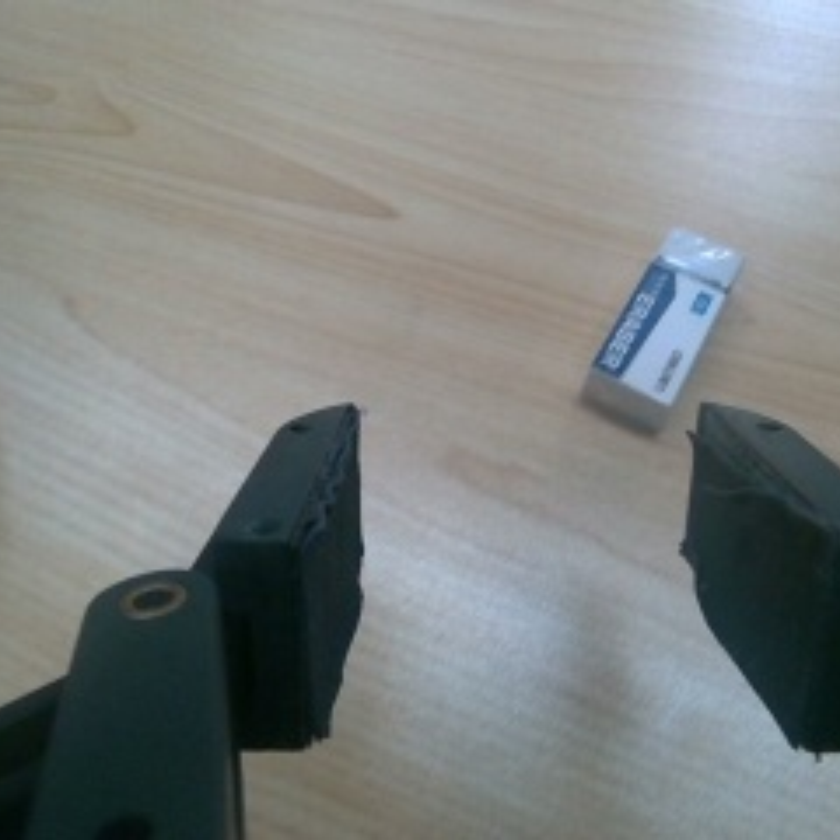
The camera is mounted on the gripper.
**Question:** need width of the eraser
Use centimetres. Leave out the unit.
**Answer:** 1.7

